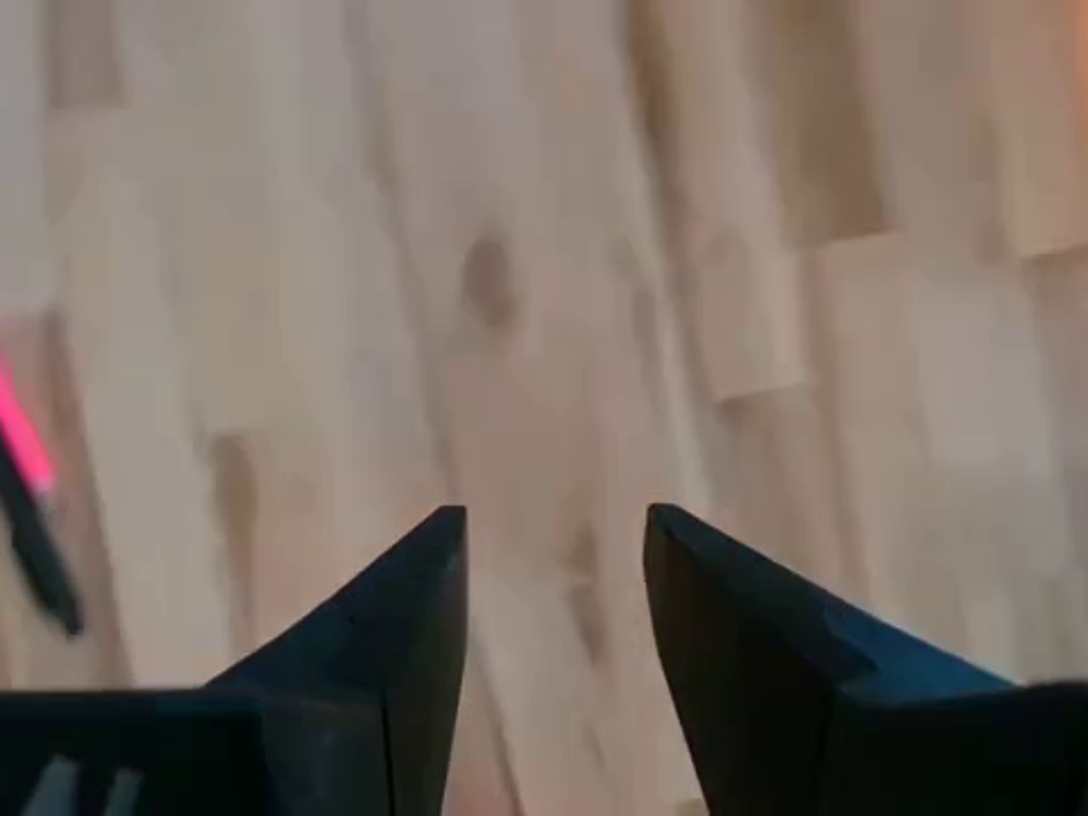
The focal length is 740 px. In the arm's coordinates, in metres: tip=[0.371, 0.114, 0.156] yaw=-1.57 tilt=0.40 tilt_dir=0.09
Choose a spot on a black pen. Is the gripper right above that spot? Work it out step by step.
Black pen: at (41, 565)
Spot straight below the gripper: (544, 479)
Error right in the picture ≈ -0.183 m
Error up in the picture ≈ -0.032 m
Picture right, in the arm's axes = (cos(yaw), sin(yaw)) = (cos(-1.57), sin(-1.57)) = (0.001, -1.000)
Picture up, in the arm's axes = (-sin(yaw), cos(yaw)) = (1.000, 0.001)
Move = error right × picture right + error up × picture up = -0.183 × (0.001, -1.000) + (-0.032) × (1.000, 0.001) = (-0.032, 0.183) m
Goal = tip + move = (0.371, 0.114) + (-0.032, 0.183) = (0.339, 0.297) m
Length of the move = √((-0.032)² + 0.183²) = 0.186 m
Lined up (within 0.02 m)? 0.186 ≥ 0.02, so no
